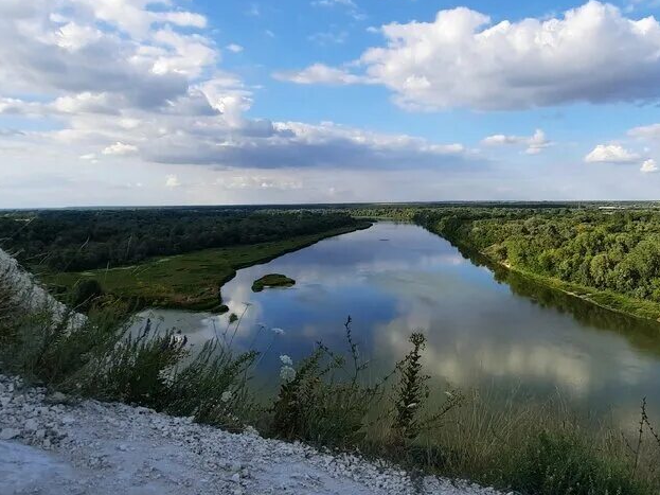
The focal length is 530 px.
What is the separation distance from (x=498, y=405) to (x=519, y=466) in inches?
183

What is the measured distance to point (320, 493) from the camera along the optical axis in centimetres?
366

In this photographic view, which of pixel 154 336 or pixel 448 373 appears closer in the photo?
pixel 154 336

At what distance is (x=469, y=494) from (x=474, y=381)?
17137 millimetres

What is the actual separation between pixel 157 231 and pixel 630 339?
2154 inches

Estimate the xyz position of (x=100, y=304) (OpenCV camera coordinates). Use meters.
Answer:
(-2.64, 0.71, 6.84)

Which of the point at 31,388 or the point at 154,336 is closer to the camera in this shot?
the point at 31,388

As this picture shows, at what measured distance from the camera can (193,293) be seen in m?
37.5

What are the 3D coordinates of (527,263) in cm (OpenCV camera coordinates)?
(2258, 193, 5742)

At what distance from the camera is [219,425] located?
486 cm

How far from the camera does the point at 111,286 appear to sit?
34636 mm

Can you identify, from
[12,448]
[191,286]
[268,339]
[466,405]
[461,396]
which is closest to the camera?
[12,448]

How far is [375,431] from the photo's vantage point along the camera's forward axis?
208 inches

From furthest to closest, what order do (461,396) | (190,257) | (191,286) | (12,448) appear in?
1. (190,257)
2. (191,286)
3. (461,396)
4. (12,448)

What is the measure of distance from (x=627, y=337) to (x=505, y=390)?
52.6 ft

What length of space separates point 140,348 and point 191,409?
29.8 inches

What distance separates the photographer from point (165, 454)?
382 centimetres

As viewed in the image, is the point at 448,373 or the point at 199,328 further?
the point at 199,328

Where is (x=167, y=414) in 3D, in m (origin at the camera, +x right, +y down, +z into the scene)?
(-1.31, 1.42, 4.72)

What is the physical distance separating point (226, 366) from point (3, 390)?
1875mm

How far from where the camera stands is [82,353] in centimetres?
469

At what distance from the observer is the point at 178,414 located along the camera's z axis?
4898 mm

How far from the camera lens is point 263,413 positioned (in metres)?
5.36
